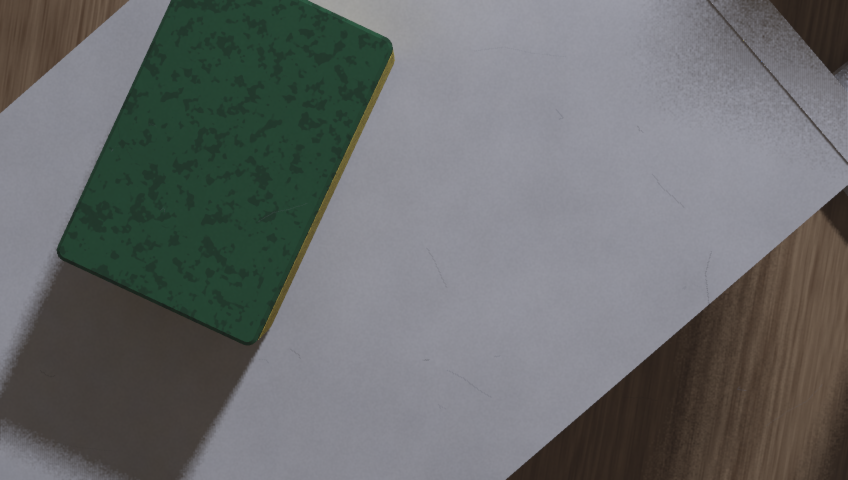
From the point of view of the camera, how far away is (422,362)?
41.7 cm

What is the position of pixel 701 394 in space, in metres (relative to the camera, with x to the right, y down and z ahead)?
(0.114, 0.063, 0.608)

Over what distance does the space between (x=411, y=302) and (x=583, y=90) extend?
0.251 feet

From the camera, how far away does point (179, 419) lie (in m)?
0.42

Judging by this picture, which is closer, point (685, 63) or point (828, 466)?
point (685, 63)

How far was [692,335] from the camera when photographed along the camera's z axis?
607 millimetres

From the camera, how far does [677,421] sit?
60.9 centimetres

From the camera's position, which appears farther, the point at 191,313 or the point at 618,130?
the point at 618,130

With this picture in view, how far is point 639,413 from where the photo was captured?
0.61 m

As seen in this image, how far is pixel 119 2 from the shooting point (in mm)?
601

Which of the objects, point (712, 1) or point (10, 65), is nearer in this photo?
point (712, 1)

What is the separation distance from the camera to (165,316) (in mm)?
416

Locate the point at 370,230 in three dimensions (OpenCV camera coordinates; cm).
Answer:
(-1.5, -0.3, 41.6)

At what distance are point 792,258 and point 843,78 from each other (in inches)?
2.97

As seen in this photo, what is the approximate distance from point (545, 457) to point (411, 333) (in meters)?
0.21

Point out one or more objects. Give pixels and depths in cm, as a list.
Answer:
- sponge (227,157): 37.6 cm

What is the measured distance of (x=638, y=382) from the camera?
608 millimetres

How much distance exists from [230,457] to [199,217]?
0.08 m
